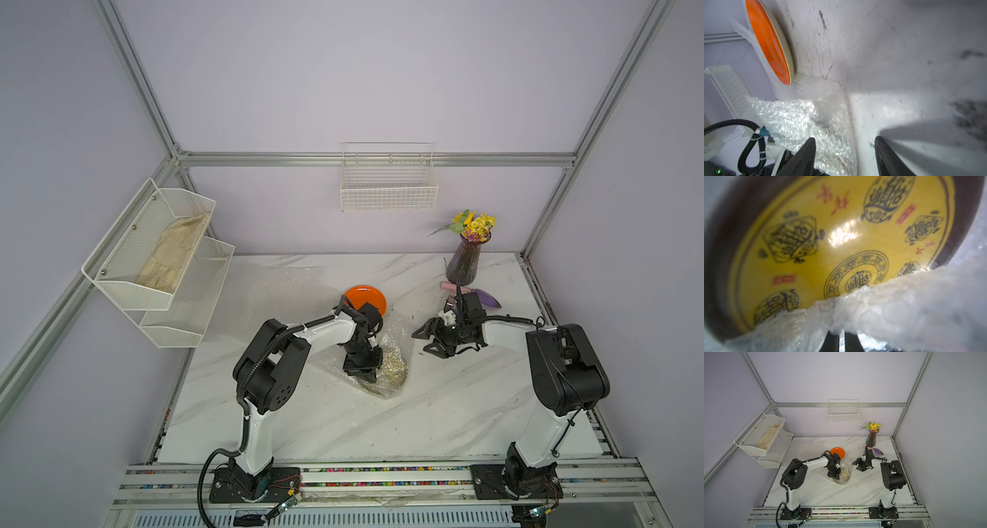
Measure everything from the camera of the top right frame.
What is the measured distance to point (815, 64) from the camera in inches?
5.45

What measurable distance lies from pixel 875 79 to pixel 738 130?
2.620 ft

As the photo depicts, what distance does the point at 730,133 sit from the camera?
1.726ft

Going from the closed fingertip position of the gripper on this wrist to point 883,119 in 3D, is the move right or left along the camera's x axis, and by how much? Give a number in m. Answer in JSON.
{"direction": "right", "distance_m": 0.034}

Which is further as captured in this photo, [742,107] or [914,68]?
[742,107]

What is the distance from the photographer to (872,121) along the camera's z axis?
3.83 inches

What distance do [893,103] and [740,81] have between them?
712 millimetres

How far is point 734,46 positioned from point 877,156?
839mm

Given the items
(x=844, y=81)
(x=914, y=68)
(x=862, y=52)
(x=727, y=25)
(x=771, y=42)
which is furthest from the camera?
(x=727, y=25)

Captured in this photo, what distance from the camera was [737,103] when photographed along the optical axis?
1.540 feet

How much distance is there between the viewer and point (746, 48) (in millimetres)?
584

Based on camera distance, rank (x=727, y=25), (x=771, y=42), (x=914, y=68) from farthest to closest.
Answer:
(x=727, y=25) > (x=771, y=42) > (x=914, y=68)

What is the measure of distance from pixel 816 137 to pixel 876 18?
0.15 metres

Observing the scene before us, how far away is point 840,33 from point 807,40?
0.211 ft

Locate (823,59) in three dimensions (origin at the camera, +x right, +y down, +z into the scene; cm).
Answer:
(-2.5, -3.1, 12.0)

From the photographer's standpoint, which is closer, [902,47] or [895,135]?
[902,47]

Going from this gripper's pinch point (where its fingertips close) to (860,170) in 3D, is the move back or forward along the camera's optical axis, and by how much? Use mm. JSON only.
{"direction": "forward", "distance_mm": 67}

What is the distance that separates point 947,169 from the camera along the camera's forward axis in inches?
2.46

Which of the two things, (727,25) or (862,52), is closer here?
(862,52)

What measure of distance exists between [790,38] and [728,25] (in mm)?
602

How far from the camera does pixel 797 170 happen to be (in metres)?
0.06

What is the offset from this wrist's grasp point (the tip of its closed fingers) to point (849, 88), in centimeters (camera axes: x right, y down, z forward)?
(0.6, -4.9, 0.8)

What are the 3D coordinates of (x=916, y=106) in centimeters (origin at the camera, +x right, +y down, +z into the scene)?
(4.6, 1.2, 6.2)

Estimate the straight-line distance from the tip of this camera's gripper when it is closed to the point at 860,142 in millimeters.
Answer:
43

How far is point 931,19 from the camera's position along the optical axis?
0.04m

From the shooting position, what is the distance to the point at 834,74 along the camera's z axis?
116 mm

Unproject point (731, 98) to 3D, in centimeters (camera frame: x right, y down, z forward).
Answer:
(-51.5, 4.9, 45.4)
